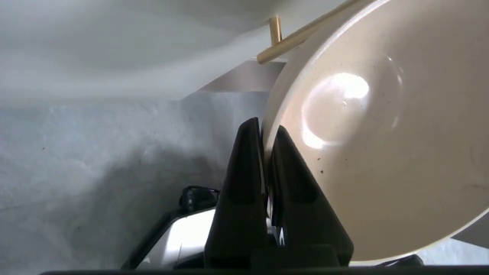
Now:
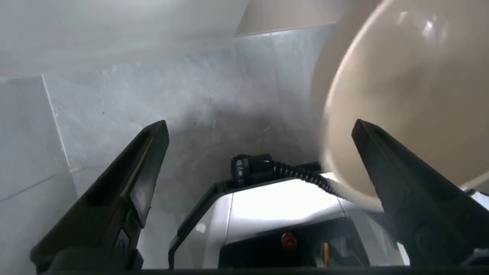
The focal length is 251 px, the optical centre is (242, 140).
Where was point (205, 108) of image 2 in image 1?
[151, 148]
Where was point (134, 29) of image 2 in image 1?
[133, 87]
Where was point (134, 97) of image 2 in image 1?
[81, 135]
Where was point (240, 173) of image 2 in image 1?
[190, 201]
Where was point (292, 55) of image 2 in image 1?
[224, 109]
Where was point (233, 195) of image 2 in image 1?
[186, 220]
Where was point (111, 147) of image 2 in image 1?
[48, 184]
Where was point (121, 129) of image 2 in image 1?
[62, 165]
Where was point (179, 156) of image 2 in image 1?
[121, 192]
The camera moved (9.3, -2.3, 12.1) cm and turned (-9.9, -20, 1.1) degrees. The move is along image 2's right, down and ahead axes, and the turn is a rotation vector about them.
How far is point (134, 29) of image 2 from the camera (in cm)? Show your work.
In image 1: (133, 87)
Lens distortion: small
Without the rotation = (133, 87) rotated by (9.9, 20, -1.1) degrees = (223, 47)
Parallax in x = 223 - 134 = 89 px
Pixels from centre = 223 - 242 = -19 px
Depth = (focal length * move right - pixels from centre * move ahead) / parallax = (251 * 9.3 - (-19) * 12.1) / 89 = (2334.3 - (-229.9)) / 89 = 2564.2 / 89 = 28.8 cm
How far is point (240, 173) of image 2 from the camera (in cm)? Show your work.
In image 1: (190, 201)
Lens distortion: small
Without the rotation = (190, 201) rotated by (9.9, 20, -1.1) degrees = (280, 156)
Parallax in x = 280 - 240 = 40 px
Pixels from centre = 280 - 242 = 38 px
Depth = (focal length * move right - pixels from centre * move ahead) / parallax = (251 * 9.3 - 38 * 12.1) / 40 = (2334.3 - 459.8) / 40 = 1874.5 / 40 = 46.9 cm
